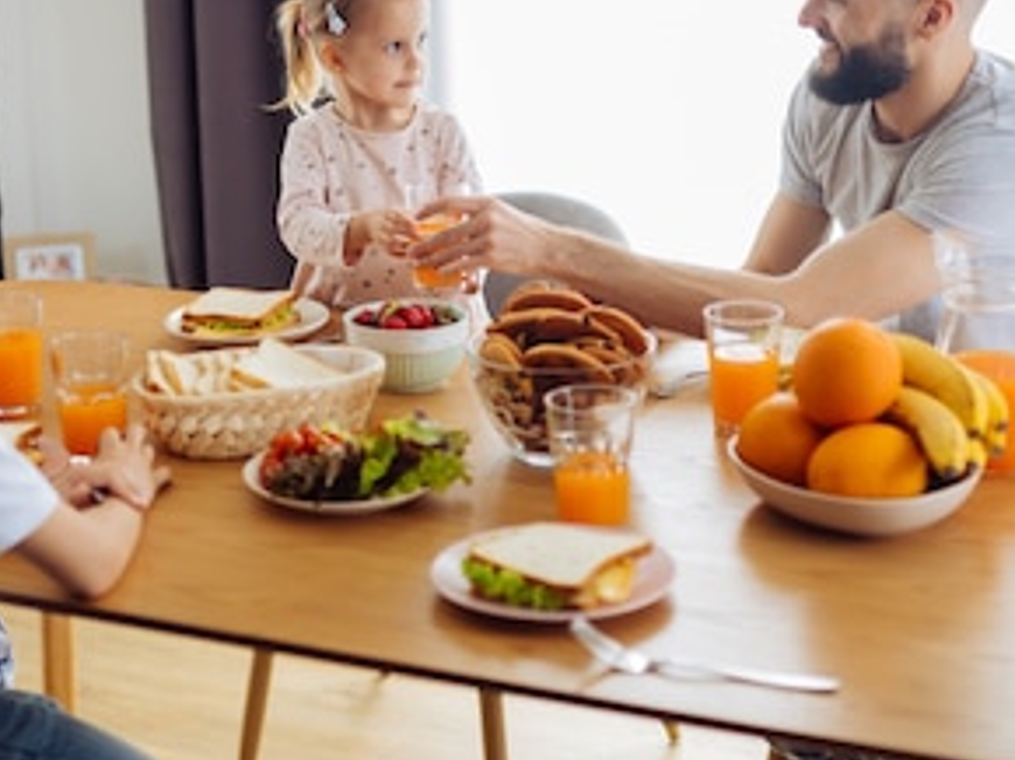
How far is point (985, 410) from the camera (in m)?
1.584
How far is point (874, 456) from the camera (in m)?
1.492
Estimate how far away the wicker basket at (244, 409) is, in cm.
177.9
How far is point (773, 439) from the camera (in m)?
1.561
